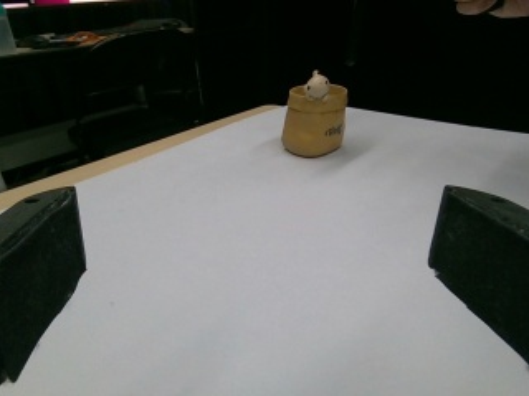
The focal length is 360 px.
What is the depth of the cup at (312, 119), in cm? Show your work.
Real span: about 7.4 cm
Edges: (286, 118), (344, 122)
Span in the image = sqrt((344 - 286)^2 + (122 - 118)^2) = 58 px
Depth = focal length * real span / span in the image = 360 * 7.4 / 58 = 45.9 cm
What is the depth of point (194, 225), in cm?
34.8
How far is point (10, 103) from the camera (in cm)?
187.1
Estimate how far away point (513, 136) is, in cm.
49.4
